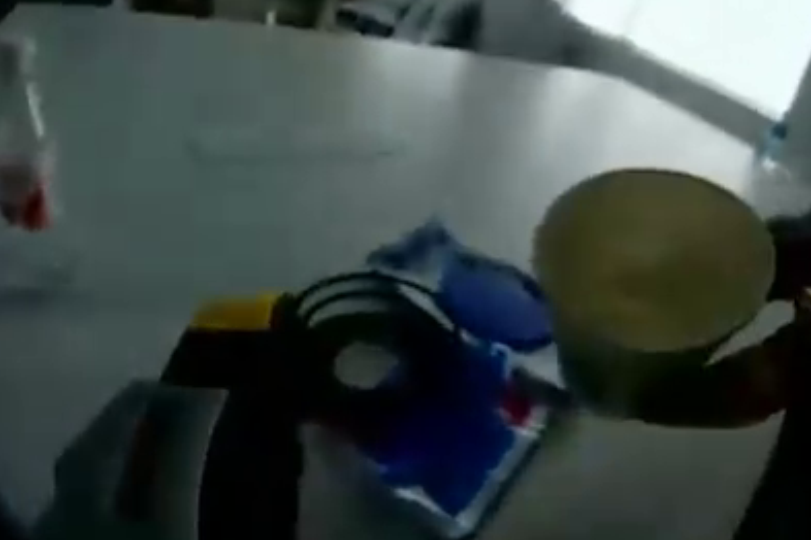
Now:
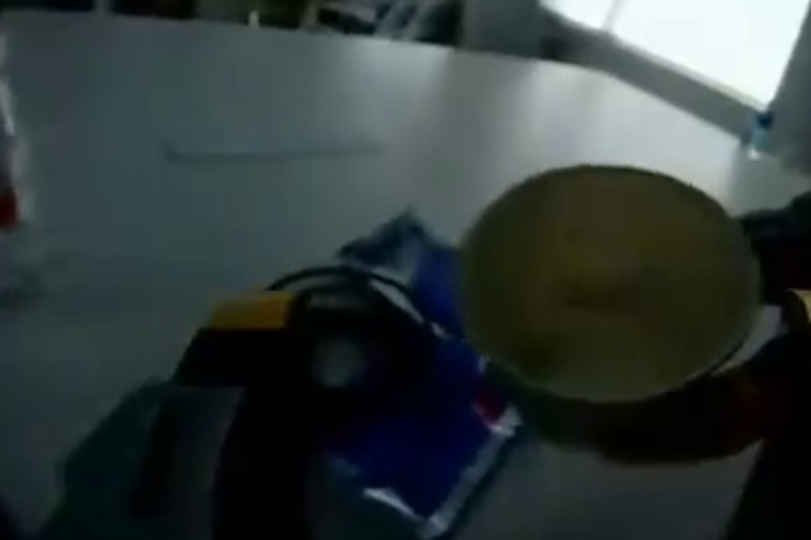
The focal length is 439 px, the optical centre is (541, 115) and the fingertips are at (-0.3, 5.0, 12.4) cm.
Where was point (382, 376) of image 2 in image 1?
[411, 379]
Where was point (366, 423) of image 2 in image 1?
[396, 425]
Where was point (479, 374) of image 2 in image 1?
[505, 379]
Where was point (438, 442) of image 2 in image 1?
[464, 444]
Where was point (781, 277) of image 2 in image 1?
[794, 278]
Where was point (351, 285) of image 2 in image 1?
[380, 290]
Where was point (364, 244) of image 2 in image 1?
[391, 249]
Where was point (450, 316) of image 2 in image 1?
[478, 321]
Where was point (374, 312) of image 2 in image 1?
[401, 317]
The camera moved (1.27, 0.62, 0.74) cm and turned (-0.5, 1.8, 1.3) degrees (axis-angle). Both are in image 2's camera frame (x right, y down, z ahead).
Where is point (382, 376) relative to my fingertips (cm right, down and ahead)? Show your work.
In image 1: (411, 379)
Lens distortion: too large to triangulate
Depth ≈ 23.3 cm
Right of the camera ≈ -10.2 cm
Down from the camera ≈ 16.8 cm
Offset = (right, down, depth) - fingertips = (-10.2, 16.8, 23.3) - (-0.3, 5.0, 12.4) = (-9.9, 11.8, 10.9) cm
If I closed now, would that point be between the fingertips? no
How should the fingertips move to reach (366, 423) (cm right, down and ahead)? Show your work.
In image 1: (396, 425)
Lens distortion: too large to triangulate
Depth ≈ 19.1 cm
Right of the camera ≈ -10.1 cm
Down from the camera ≈ 17.7 cm
Offset = (right, down, depth) - fingertips = (-10.1, 17.7, 19.1) - (-0.3, 5.0, 12.4) = (-9.8, 12.7, 6.7) cm
If I closed now, would that point be between the fingertips? no
